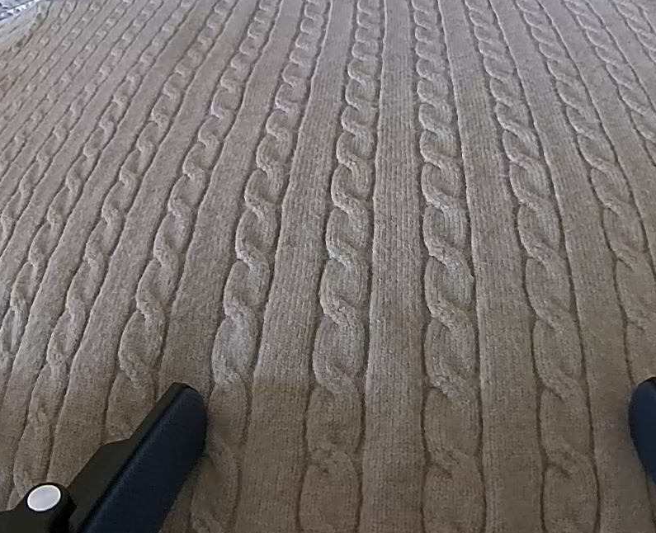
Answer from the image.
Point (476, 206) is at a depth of 14 cm.
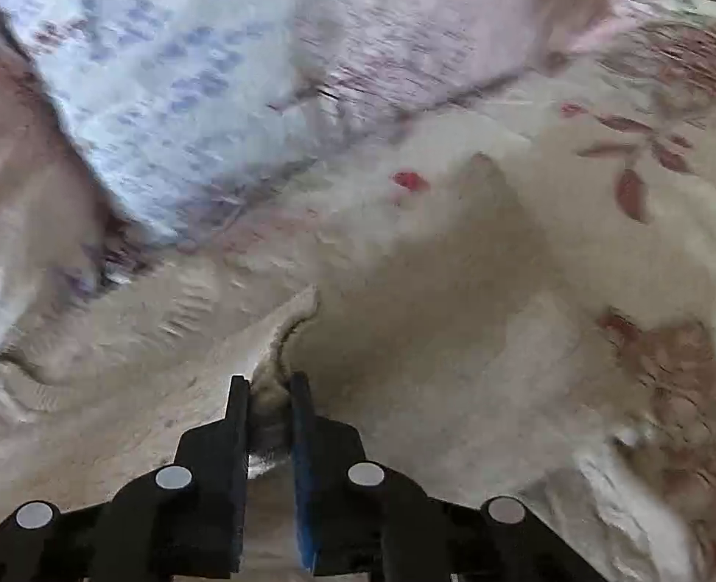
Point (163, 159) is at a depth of 27 cm.
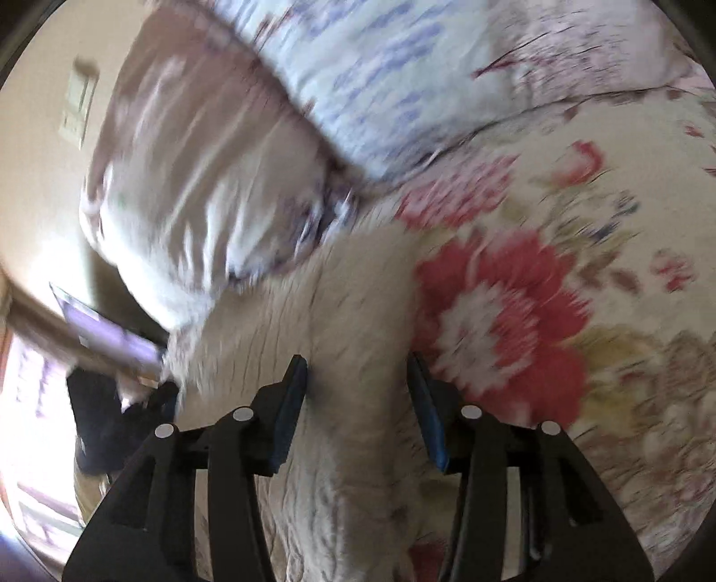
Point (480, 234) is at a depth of 15 cm.
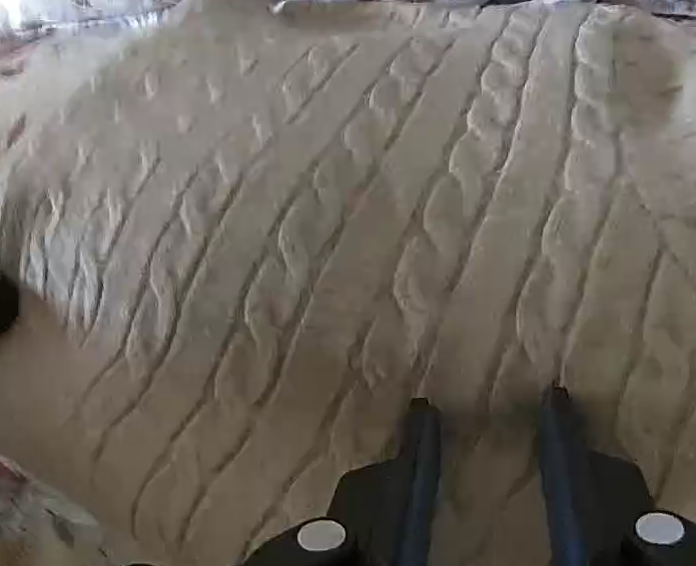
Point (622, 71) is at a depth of 16 cm.
